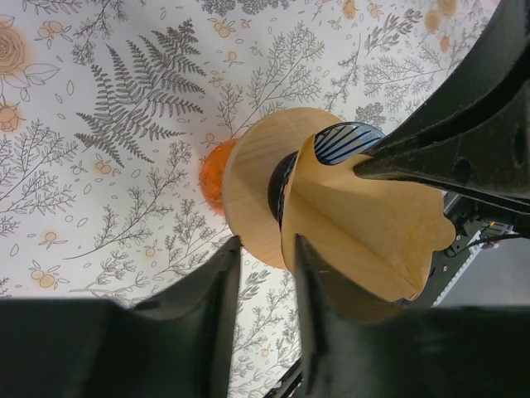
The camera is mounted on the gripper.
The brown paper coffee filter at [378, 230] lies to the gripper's right.
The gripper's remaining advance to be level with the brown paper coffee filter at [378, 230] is 30 millimeters.
